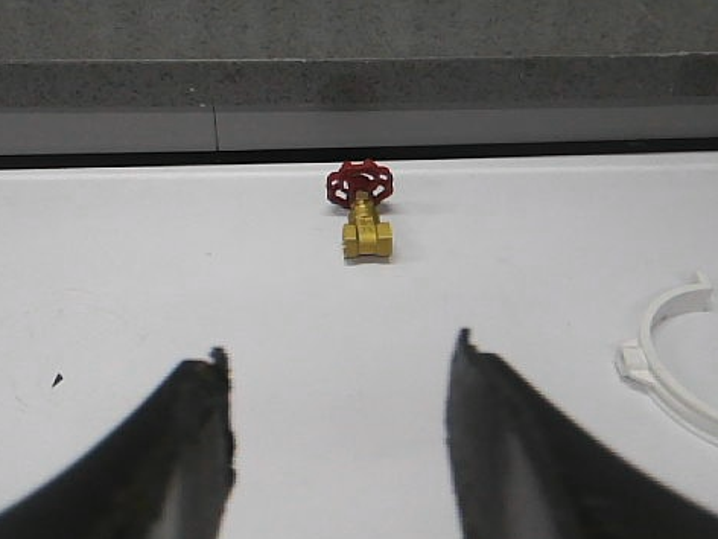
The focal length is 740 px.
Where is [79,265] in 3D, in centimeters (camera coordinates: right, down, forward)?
(-19.8, -0.3, 52.4)

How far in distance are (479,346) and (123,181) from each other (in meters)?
0.319

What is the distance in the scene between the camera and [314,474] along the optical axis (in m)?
0.405

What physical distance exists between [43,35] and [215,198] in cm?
18.6

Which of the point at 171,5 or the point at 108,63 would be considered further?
the point at 171,5

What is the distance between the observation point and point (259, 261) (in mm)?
533

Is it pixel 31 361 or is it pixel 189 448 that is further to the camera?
pixel 31 361

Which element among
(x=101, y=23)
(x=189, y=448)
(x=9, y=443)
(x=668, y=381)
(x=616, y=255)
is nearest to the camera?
(x=189, y=448)

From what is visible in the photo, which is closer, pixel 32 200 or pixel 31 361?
pixel 31 361

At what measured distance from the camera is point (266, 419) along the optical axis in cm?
43.1

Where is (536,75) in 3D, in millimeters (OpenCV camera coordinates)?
(137, -150, 578)

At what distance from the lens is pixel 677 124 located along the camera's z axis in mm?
638

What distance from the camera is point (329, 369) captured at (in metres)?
0.459

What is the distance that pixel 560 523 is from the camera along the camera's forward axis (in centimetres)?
8.0

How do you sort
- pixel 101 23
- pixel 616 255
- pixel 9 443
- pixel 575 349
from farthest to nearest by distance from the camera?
pixel 101 23 > pixel 616 255 > pixel 575 349 > pixel 9 443

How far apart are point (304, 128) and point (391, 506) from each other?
1.081 ft

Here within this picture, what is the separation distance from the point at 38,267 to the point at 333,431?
0.250 metres

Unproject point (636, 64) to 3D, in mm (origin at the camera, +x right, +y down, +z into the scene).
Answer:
(213, -158, 578)

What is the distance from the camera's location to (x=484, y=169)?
2.059 ft

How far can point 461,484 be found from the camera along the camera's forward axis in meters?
0.111

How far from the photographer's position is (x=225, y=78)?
0.564m

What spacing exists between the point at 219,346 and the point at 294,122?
0.220 metres

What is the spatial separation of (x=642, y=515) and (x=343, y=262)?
0.461m
